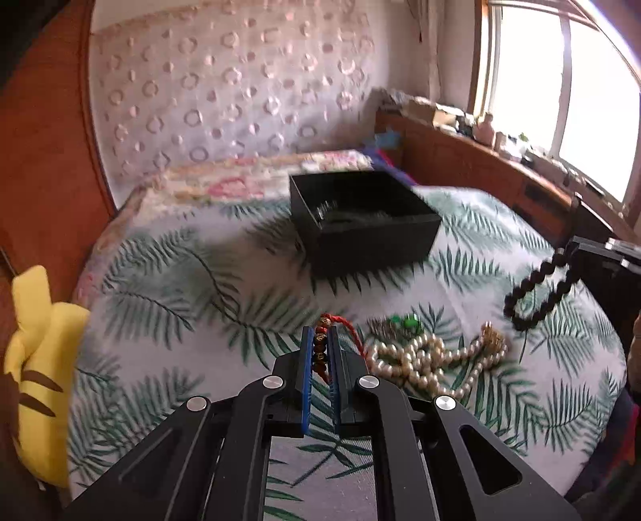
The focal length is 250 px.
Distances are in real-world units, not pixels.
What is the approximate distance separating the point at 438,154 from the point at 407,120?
43.7cm

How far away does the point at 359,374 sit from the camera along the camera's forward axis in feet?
0.280

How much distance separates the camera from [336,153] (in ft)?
4.554

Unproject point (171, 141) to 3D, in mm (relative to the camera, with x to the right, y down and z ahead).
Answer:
(-1185, -1055, 1501)

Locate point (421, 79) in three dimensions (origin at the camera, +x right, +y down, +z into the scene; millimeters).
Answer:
(906, -1723, 1547)

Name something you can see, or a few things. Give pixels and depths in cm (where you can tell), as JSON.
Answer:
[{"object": "red cord bracelet", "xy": [319, 349]}, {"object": "yellow plush toy", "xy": [36, 361]}, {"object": "gold clasp", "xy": [495, 341], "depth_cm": 16.7}]

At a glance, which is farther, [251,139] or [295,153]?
[295,153]

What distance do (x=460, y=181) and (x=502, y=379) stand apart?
156.4 cm

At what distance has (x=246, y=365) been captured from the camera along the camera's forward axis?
165mm

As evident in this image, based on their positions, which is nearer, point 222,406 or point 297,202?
point 222,406

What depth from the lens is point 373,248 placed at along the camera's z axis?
217 mm

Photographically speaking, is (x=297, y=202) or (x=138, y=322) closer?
(x=138, y=322)

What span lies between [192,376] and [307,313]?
0.106 m

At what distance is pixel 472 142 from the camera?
120.2 cm

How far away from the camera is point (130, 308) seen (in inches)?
7.51

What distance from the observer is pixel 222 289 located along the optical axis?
8.52 inches

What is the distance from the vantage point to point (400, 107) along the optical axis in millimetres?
1675

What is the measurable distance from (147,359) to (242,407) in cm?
15.3
